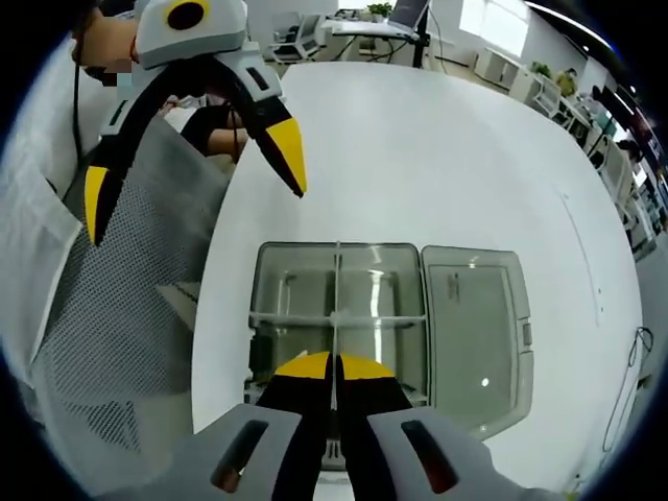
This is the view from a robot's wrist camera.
- Can you tell if pixel (482,124) is closer to the camera than pixel (297,342)? Reply YES or NO.
= NO.
- I want to know how far pixel (376,249) is from the camera. (in centimetres) Number only.
= 15.8
- How distant is pixel (297,342) from pixel (432,94)? (in centimetres) Number only.
= 53.6
- Estimate the camera's range to pixel (398,93). (in centimetres) Number only.
= 35.3
- Is pixel (432,94) nearer the camera than pixel (515,338), or is it the reverse?
= pixel (515,338)
- Camera distance of pixel (409,152)? (in centimetres) Number only.
= 26.5
